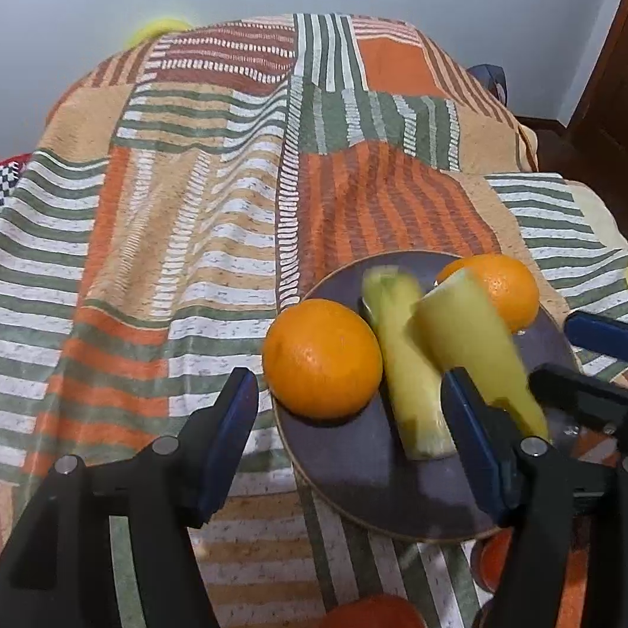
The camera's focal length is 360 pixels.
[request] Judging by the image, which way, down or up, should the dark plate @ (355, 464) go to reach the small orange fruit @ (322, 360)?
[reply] up
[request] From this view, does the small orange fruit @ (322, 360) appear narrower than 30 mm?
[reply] no
